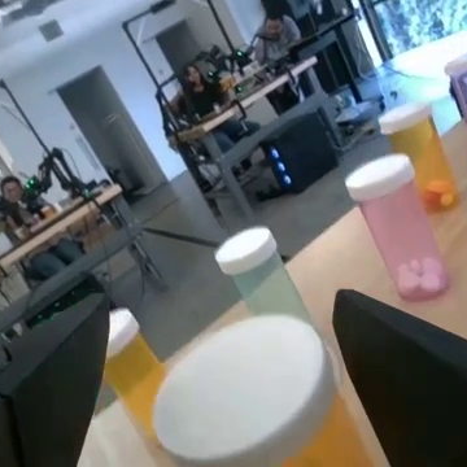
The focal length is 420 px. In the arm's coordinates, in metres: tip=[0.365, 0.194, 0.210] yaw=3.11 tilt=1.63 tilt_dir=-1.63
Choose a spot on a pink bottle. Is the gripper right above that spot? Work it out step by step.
Pink bottle: pixel (380, 182)
Where the gripper would land: (240, 348)
Offset right in the picture ≈ 0.076 m
Offset up in the picture ≈ 0.075 m
Picture right, in the arm's axes = (cos(yaw), sin(yaw)) = (cos(3.11), sin(3.11)) = (-1.000, 0.032)
Picture up, in the arm's axes = (-sin(yaw), cos(yaw)) = (-0.032, -1.000)
Move = offset right * picture right + offset up * picture up = 0.076 * (-1.000, 0.032) + 0.075 * (-0.032, -1.000) = (-0.078, -0.073) m
New position = tip + move = (0.365, 0.194) + (-0.078, -0.073) = (0.287, 0.121) m
Distance to move = sqrt((-0.078)^2 + (-0.073)^2) = 0.107 m
Lined up (within 0.02 m)? 0.107 >= 0.02, so no
